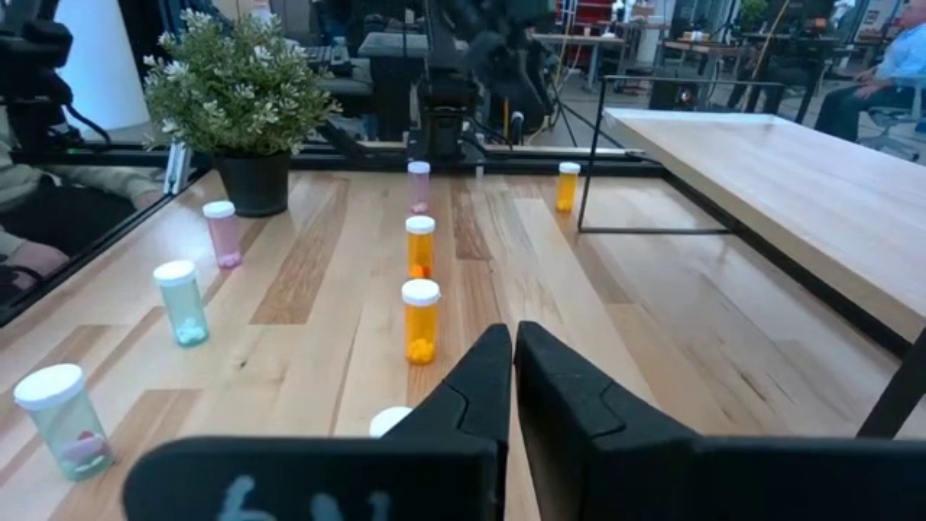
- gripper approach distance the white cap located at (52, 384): 10.0cm.
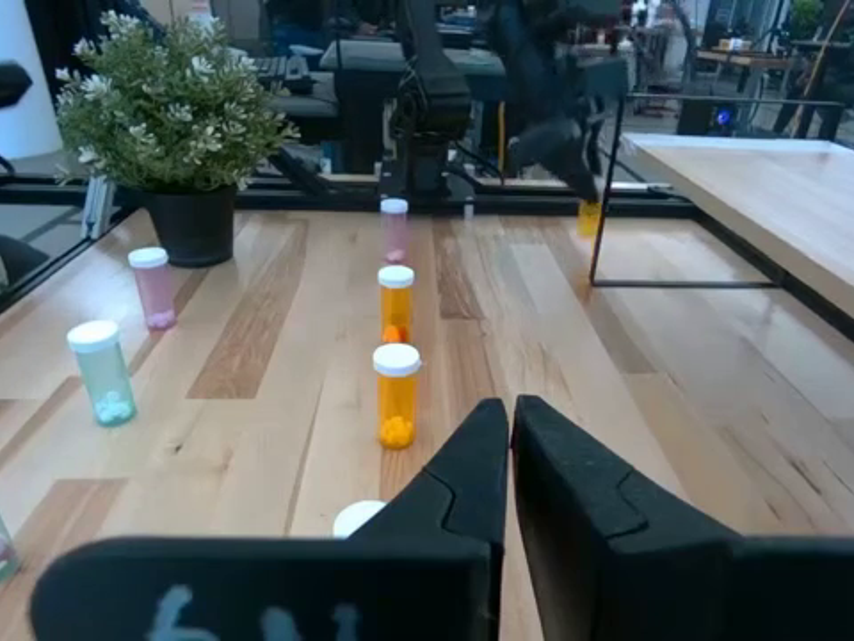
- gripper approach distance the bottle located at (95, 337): 21.2cm.
